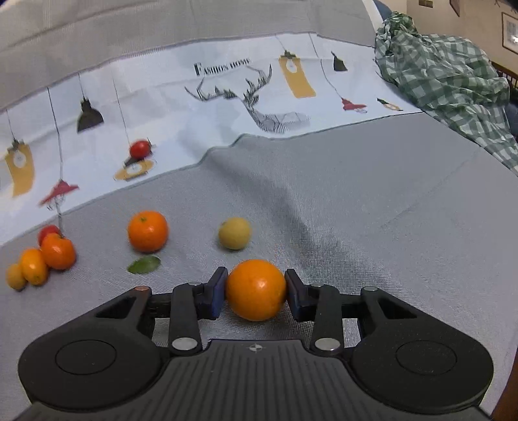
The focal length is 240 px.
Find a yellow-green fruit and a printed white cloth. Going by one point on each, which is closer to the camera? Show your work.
Yellow-green fruit: pixel (235, 233), depth: about 19.5 cm
Printed white cloth: pixel (227, 97), depth: about 41.1 cm
Compare the depths: 19.5 < 41.1
Closer to the camera: yellow-green fruit
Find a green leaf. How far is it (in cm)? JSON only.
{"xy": [144, 264], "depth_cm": 19.0}
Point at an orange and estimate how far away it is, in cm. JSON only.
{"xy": [256, 290], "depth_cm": 11.7}
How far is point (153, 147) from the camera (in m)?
0.34
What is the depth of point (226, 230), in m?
0.20
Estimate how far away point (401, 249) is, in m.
0.19
